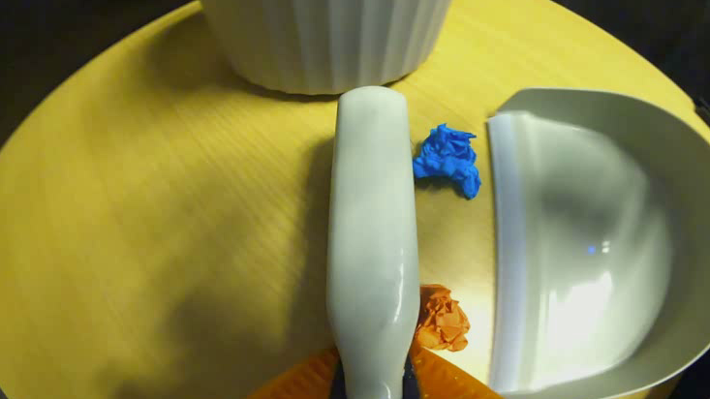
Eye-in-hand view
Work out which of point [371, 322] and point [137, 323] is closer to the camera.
Point [371, 322].

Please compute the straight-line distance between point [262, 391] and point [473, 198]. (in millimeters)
Approximately 156 millimetres.

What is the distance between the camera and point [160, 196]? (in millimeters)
Approximately 178 millimetres.

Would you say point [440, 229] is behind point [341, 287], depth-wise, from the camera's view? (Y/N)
Y.

